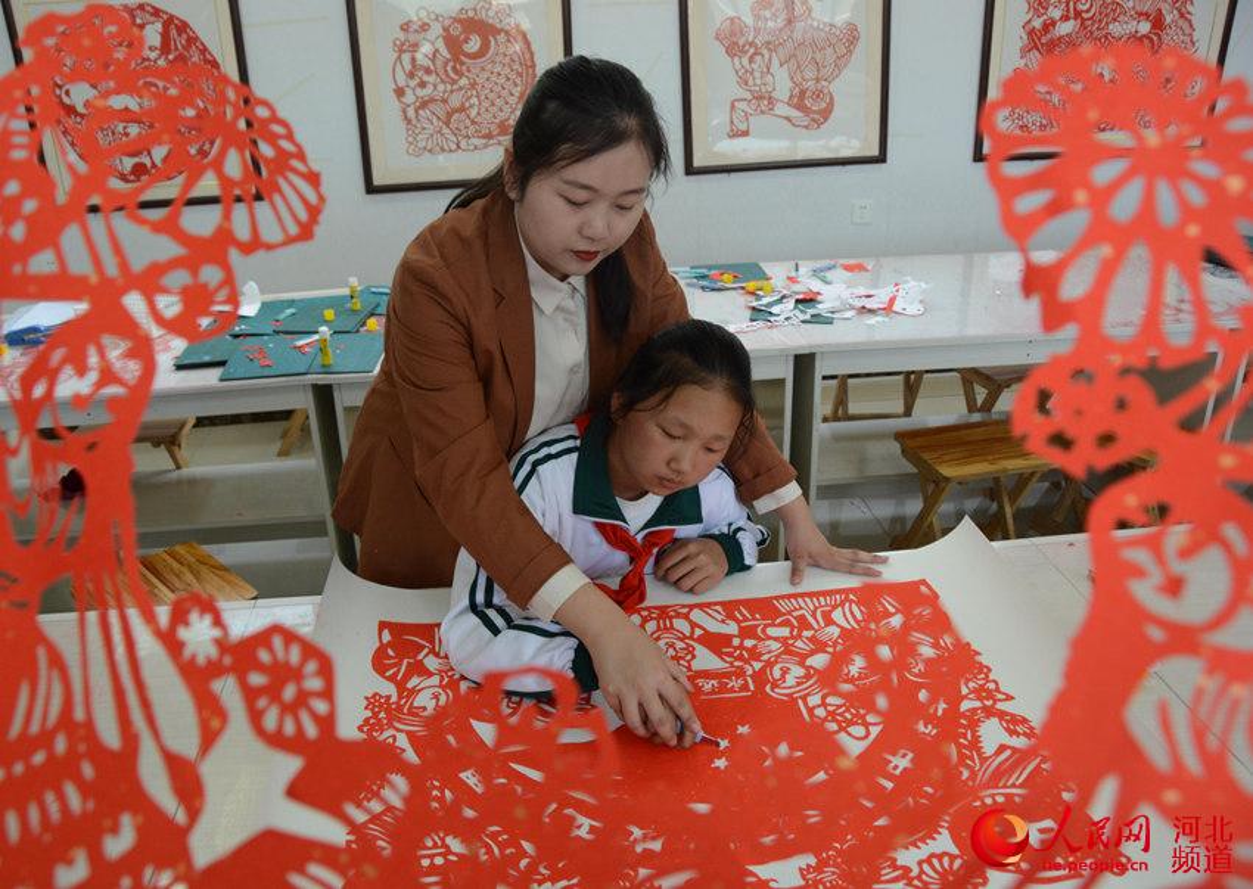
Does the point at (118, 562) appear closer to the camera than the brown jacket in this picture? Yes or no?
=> yes
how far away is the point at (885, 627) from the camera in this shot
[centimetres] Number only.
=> 228
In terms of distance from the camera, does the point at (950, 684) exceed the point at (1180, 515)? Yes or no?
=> yes
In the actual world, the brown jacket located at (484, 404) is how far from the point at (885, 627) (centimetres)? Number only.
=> 72
